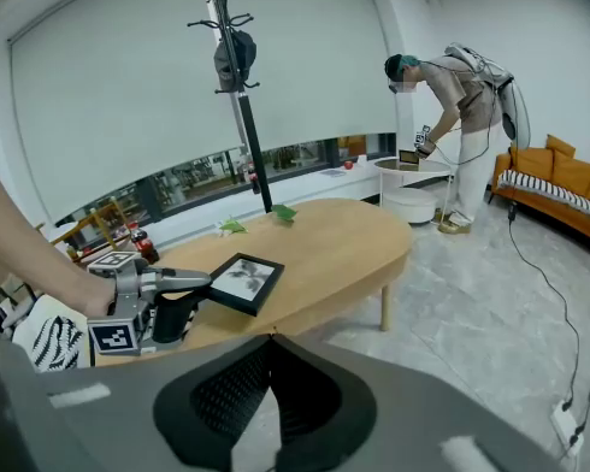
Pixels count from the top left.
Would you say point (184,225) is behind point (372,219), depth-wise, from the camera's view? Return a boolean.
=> true
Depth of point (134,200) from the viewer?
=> Looks like 1.152 metres.
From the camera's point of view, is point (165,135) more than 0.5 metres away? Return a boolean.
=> true
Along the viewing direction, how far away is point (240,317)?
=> Roughly 0.317 metres from the viewpoint.
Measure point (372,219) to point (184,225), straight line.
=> Just about 1.136 metres.
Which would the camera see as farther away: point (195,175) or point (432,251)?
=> I'd go with point (195,175).
